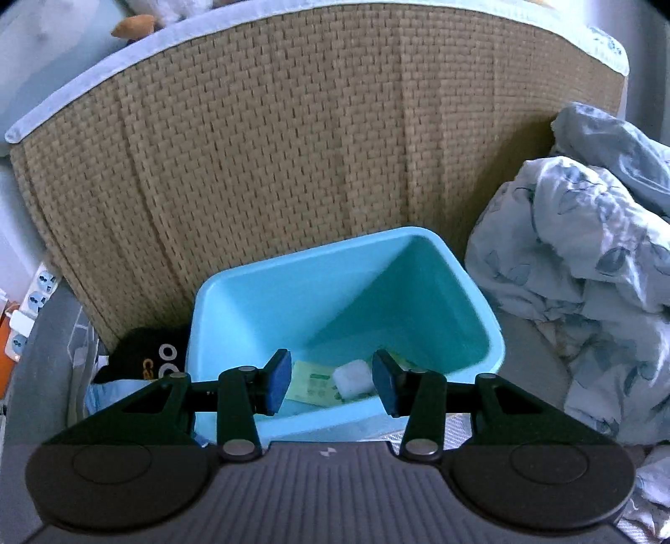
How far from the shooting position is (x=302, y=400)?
367 mm

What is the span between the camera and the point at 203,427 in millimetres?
197

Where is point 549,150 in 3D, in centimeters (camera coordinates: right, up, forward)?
(38.1, 22.8, 41.5)

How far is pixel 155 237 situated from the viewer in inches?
14.21

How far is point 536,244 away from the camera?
33.2cm

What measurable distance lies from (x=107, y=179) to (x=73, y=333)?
0.721 ft

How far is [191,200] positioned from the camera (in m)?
0.346

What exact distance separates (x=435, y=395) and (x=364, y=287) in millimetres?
278

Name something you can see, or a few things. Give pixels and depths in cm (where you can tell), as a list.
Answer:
- woven headboard [272, 168]: 35.1 cm
- white earbud case [353, 378]
- turquoise bin [268, 310]: 35.3 cm

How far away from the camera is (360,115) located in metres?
0.335

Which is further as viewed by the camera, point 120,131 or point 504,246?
point 504,246

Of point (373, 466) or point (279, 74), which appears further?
point (279, 74)

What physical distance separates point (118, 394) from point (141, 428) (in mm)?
344

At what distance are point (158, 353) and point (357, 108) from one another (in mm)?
402

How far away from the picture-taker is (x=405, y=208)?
415 millimetres

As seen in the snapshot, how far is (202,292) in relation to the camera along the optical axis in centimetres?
30.4

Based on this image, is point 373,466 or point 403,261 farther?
point 403,261

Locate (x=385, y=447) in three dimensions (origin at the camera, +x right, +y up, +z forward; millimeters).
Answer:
(12, -37, 61)
